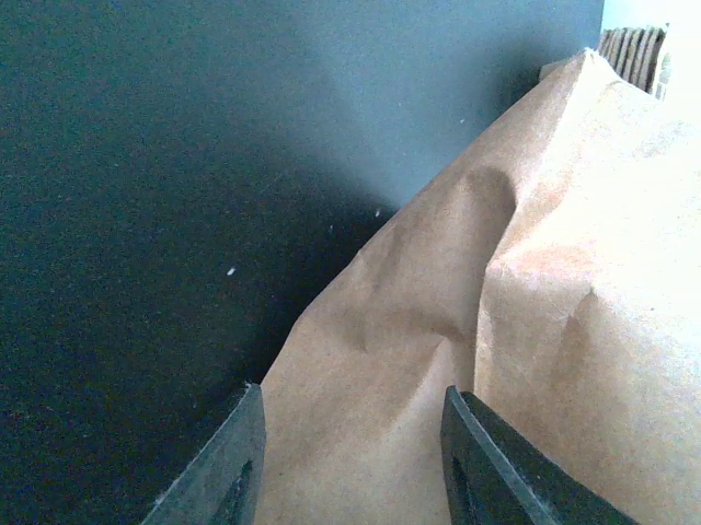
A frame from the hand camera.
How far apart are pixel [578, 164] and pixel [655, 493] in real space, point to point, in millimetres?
74 mm
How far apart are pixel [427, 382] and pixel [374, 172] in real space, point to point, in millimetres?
100 mm
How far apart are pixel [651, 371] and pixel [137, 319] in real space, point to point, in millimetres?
115 mm
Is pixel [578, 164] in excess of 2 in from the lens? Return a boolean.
True
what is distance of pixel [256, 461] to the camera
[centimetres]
9.0 cm
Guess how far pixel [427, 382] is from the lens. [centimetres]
10.0 cm
